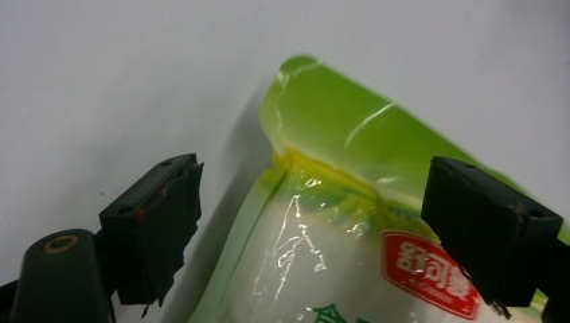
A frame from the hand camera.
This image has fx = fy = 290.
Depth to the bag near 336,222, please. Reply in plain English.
Judging by eye, the bag near 336,222 is 10 cm from the camera.
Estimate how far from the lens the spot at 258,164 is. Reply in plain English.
The camera sees the spot at 258,164 at a depth of 13 cm.
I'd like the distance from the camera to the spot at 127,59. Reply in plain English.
The z-distance from the camera to the spot at 127,59 is 14 cm.
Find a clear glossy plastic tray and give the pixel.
I don't see the clear glossy plastic tray anywhere in the frame.
